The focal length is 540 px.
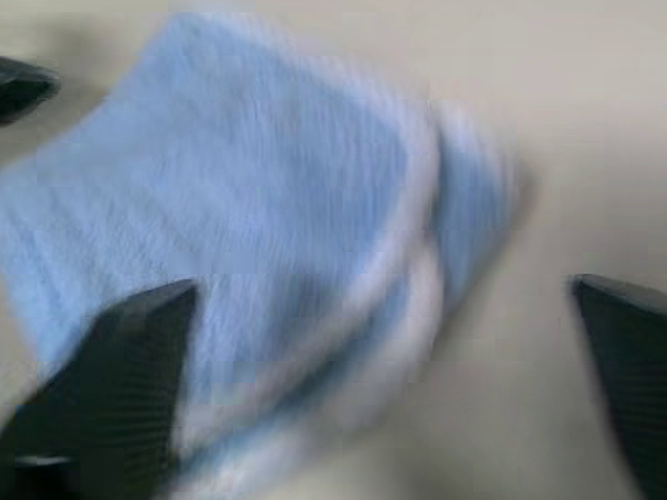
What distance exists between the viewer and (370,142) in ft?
0.507

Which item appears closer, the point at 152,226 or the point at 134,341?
the point at 134,341

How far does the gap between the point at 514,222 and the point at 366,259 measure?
3.9 cm

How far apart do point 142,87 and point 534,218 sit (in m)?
0.163

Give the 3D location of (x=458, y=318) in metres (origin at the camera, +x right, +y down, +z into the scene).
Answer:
(0.030, 0.016, 0.128)

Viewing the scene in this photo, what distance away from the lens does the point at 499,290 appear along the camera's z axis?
0.424 feet

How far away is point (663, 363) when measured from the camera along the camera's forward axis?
74mm

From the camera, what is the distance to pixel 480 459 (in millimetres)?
112

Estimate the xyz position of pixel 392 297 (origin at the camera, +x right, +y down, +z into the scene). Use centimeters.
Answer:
(1.4, 1.2, 13.2)

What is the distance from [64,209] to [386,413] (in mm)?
130

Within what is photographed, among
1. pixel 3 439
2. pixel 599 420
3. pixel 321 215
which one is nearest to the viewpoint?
pixel 3 439

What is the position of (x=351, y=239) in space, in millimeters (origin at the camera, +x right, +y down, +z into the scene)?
(5, -3, 140)

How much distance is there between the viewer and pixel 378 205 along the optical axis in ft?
0.469

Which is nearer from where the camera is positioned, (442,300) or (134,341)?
(134,341)

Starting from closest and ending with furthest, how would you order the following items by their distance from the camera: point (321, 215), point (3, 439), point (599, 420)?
1. point (3, 439)
2. point (599, 420)
3. point (321, 215)

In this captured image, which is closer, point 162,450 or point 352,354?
point 162,450

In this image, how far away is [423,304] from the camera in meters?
0.129

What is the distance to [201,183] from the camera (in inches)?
6.63

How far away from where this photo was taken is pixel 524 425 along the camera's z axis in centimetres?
11.2

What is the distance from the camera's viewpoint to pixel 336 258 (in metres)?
0.138

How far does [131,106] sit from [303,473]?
6.25 inches

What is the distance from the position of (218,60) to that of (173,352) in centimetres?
14.9

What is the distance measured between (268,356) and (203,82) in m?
0.119
